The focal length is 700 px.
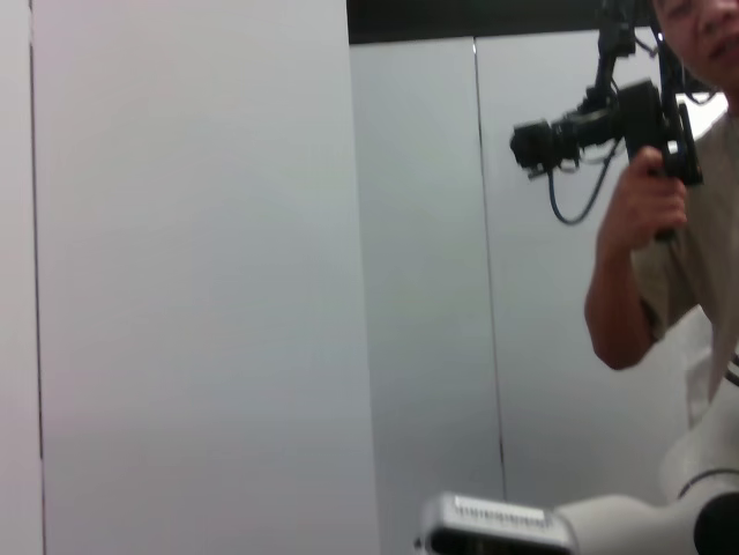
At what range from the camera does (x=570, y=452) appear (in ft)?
4.153

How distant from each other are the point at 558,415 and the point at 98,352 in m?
0.831

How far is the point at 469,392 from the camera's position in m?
1.270

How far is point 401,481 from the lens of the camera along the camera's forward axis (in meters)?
1.250

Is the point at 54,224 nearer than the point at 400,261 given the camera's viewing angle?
Yes

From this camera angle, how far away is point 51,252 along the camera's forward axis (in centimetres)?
76.1

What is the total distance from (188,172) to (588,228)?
2.587 ft

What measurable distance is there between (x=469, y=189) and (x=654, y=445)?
0.564 m

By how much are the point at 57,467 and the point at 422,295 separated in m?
0.703

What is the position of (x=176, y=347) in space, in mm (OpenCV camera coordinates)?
(-205, 74, 779)

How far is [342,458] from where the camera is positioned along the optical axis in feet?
2.630

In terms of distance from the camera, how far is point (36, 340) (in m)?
0.732

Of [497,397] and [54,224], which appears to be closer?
[54,224]

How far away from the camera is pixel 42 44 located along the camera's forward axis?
77.6 cm

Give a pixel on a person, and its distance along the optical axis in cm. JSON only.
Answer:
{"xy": [665, 230], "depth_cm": 75.4}

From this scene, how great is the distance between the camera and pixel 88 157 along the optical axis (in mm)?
777

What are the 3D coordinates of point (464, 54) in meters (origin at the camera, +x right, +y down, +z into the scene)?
(0.191, -0.420, 1.316)

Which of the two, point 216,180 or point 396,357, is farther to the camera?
point 396,357
